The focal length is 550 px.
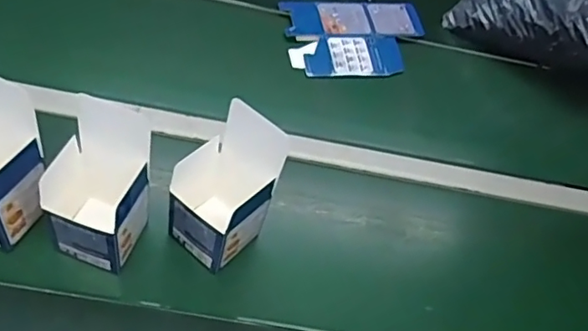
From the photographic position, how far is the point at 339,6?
92.2cm

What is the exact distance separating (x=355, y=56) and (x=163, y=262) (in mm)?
450

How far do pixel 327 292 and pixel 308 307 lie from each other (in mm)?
33

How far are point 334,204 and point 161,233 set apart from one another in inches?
9.12

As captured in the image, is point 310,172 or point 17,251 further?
point 310,172

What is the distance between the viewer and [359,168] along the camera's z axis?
772 millimetres

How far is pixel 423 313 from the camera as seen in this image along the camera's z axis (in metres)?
0.682

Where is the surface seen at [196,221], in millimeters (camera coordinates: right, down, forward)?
(-107, 62, 589)

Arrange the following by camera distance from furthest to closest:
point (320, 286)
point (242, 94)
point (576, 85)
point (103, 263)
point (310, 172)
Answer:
point (576, 85) > point (242, 94) > point (310, 172) > point (320, 286) > point (103, 263)

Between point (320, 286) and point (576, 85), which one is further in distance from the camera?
point (576, 85)

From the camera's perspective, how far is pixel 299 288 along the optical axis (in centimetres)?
68.0

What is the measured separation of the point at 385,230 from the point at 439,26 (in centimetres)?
41.9

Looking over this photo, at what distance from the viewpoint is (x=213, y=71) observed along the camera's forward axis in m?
0.884

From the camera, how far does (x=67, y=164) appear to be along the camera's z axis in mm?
570

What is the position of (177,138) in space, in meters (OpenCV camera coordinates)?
(-0.160, -0.036, 0.748)

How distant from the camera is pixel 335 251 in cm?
71.0

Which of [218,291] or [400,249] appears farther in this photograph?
[400,249]

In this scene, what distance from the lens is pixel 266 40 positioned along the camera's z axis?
0.884 m

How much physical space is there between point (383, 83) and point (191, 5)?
0.329m

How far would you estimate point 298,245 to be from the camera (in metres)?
0.704

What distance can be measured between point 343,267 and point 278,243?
9.0 centimetres

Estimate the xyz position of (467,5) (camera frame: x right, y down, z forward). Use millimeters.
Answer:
(286, -262, 956)

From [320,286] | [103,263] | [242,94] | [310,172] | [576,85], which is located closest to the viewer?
[103,263]
